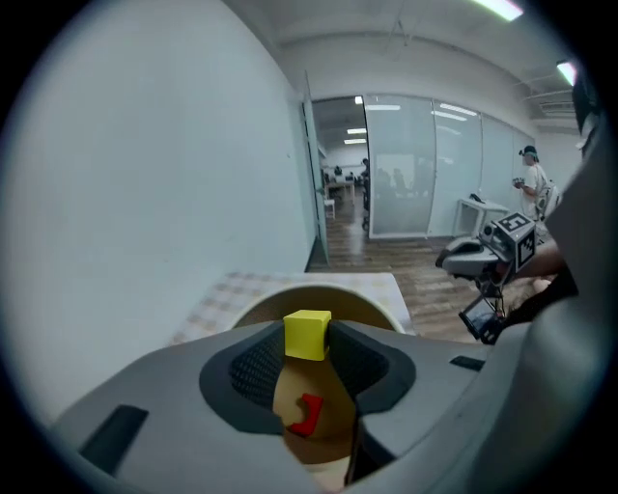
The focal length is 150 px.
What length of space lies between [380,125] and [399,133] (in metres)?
0.34

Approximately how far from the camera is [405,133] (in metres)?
1.79

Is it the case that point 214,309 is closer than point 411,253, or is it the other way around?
point 214,309

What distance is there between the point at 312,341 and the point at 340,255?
2.33m

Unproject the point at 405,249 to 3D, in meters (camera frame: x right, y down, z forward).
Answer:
(1.650, 0.057, 2.270)

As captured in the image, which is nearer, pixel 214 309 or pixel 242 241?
pixel 214 309

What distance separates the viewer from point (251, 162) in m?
0.72

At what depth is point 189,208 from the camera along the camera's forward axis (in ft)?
1.27

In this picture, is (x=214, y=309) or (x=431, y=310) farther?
(x=431, y=310)

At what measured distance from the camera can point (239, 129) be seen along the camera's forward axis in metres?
0.59

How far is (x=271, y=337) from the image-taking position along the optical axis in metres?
0.09

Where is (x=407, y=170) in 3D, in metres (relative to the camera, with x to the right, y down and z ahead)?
(1.689, -1.315, 2.067)

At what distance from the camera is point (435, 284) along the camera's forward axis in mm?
1487

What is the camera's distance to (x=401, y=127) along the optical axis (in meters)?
1.76

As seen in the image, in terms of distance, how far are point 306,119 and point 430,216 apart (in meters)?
2.85

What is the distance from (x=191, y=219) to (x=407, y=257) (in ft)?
8.48

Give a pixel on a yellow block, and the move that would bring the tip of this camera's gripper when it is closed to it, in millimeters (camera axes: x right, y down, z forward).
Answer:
(306, 334), offset (-11, 16, -7)

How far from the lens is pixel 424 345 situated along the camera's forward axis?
0.05 m
